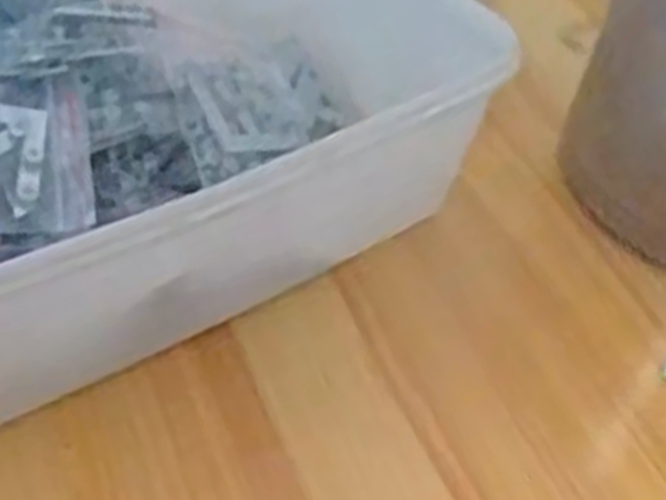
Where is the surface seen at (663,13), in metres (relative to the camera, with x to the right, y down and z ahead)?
(0.122, -0.089, 0.448)

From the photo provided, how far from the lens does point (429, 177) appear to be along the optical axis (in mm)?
439

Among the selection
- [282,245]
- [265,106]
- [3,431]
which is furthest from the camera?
[265,106]

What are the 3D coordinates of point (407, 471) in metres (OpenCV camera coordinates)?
(0.027, 0.084, 0.438)

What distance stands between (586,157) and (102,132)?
0.204 metres

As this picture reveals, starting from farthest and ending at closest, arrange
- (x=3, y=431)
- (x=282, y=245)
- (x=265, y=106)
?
(x=265, y=106)
(x=282, y=245)
(x=3, y=431)

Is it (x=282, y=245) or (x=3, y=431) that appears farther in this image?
(x=282, y=245)

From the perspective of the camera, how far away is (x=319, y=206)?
0.394 meters

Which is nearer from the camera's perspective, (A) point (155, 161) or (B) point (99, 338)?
(B) point (99, 338)

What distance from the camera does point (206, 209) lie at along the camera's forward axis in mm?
346

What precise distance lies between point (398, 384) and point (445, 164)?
0.285ft

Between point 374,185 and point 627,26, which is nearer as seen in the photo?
point 374,185

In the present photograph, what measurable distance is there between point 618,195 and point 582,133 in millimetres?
31

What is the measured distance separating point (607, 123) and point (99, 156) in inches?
8.20

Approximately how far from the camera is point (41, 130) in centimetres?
39.3

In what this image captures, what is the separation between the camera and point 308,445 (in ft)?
1.352

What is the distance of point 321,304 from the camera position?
1.409ft

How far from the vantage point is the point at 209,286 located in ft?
1.260

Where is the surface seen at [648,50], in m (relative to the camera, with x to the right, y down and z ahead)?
(0.119, -0.076, 0.456)

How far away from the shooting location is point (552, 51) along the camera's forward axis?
1.966 feet

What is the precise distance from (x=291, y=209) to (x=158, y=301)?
0.179 ft

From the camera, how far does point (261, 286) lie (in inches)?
16.20

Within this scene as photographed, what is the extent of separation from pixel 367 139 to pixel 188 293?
0.259 feet
